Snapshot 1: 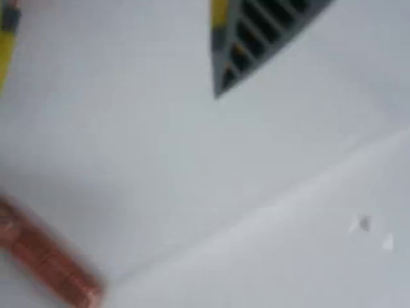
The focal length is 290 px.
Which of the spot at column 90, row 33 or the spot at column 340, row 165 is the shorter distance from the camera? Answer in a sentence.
The spot at column 90, row 33 is closest.

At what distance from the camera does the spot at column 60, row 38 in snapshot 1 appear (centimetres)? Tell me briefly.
Looks like 17.5 cm.

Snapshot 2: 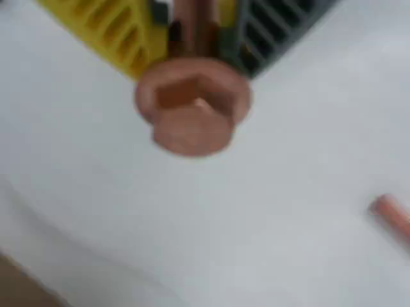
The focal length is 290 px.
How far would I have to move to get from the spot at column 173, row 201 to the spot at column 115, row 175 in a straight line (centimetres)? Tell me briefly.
Estimated: 6.0 cm.

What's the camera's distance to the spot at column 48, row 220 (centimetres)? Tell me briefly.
Roughly 25.9 cm.

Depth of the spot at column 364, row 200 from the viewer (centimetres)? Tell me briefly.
Close to 31.0 cm.

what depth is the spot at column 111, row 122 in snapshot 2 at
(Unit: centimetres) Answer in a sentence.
That's 28.2 cm.

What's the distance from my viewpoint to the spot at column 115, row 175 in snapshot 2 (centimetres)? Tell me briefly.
Estimated at 27.5 cm.

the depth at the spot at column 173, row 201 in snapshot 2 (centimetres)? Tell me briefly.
27.9 cm, roughly.

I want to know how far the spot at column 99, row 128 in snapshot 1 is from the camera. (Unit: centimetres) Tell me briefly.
About 19.3 cm.

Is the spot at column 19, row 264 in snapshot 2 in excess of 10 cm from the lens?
Yes.

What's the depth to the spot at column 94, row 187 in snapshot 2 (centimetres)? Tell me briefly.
Approximately 27.0 cm.

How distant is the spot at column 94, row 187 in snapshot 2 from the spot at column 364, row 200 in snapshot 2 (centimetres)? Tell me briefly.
Just about 27.7 cm.

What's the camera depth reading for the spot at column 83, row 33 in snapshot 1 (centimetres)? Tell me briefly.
17.4 cm from the camera.

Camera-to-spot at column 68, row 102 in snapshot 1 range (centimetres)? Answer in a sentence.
It's about 18.8 cm away.

